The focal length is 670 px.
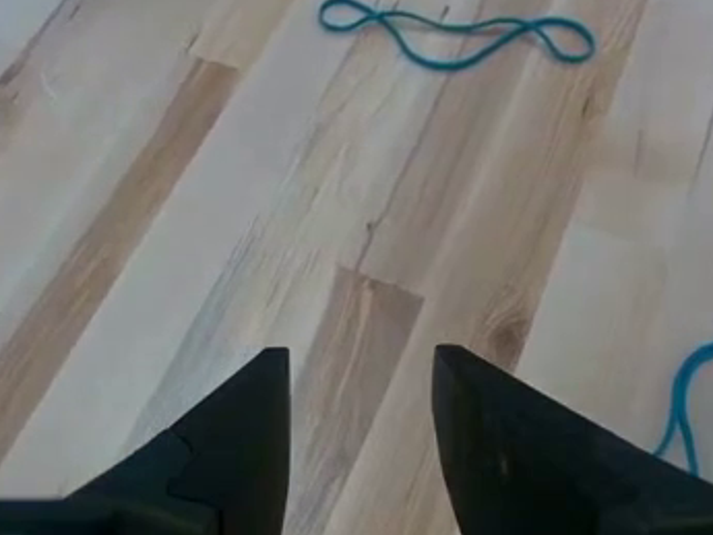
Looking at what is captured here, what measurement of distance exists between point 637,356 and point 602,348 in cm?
1.3

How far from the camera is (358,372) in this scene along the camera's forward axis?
27.4cm

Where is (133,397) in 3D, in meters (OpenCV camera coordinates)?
(-0.093, 0.054, 0.273)

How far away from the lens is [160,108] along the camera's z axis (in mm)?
339

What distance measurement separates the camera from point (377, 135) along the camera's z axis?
0.325 m

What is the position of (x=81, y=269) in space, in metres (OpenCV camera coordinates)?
(-0.127, 0.001, 0.300)

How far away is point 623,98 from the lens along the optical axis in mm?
328

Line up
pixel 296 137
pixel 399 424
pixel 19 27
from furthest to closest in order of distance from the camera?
pixel 19 27, pixel 296 137, pixel 399 424

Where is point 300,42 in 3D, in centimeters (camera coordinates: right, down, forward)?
(-3.0, -12.0, 35.4)

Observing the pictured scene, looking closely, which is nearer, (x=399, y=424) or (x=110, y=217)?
(x=399, y=424)

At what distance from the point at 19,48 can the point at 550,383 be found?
13.00 inches

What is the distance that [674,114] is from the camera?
0.322 metres

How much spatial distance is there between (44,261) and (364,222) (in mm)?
150

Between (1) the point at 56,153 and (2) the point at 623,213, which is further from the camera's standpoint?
(1) the point at 56,153

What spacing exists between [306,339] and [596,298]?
0.121 metres

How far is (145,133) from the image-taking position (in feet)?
1.092

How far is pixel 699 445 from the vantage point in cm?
25.7

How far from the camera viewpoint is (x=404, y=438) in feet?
0.859

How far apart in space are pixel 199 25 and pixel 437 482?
26.8 centimetres

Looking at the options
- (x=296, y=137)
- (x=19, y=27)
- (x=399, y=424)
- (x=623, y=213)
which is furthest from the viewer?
(x=19, y=27)

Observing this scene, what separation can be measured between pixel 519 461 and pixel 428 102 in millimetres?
277

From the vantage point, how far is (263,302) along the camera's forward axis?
28.9 cm

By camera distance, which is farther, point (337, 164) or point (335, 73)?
point (335, 73)
